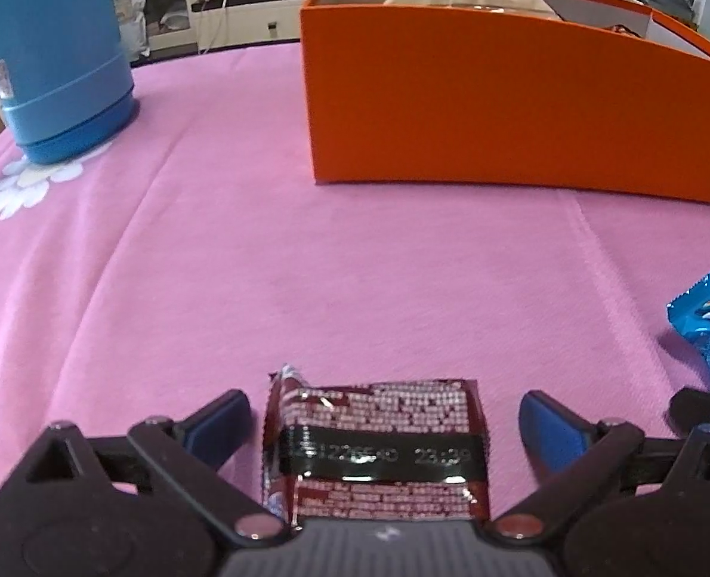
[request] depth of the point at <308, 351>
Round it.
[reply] 7 inches.
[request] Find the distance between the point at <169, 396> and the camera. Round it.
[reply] 6 inches.
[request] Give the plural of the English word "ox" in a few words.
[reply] The plural is "oxen"
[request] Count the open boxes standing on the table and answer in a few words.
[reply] One open box
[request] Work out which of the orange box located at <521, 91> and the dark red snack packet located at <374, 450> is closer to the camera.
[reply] The dark red snack packet.
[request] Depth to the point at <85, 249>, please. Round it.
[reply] 9 inches.
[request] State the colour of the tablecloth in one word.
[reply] Pink
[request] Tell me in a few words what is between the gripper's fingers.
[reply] A dark red snack packet
